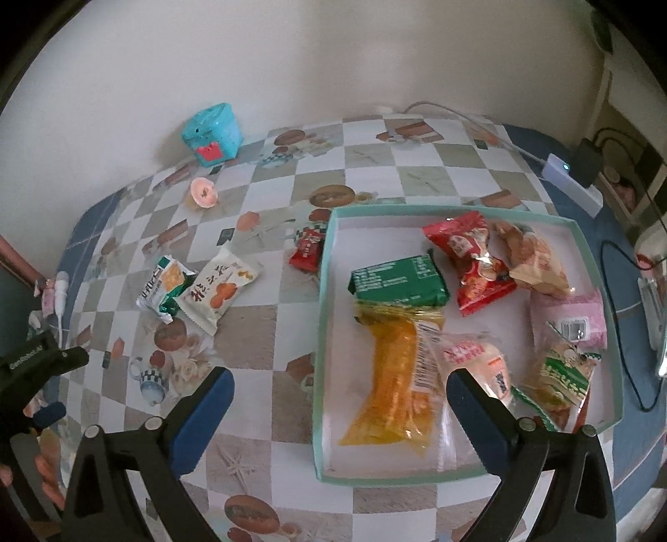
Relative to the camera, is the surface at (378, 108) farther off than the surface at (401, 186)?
yes
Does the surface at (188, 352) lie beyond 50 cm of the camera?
no
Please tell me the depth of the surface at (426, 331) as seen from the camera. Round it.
16 cm
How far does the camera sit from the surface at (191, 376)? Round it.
21 cm
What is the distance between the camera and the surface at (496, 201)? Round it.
25 cm
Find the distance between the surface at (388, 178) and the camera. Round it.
28 cm
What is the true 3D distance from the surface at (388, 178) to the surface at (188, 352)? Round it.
30 cm
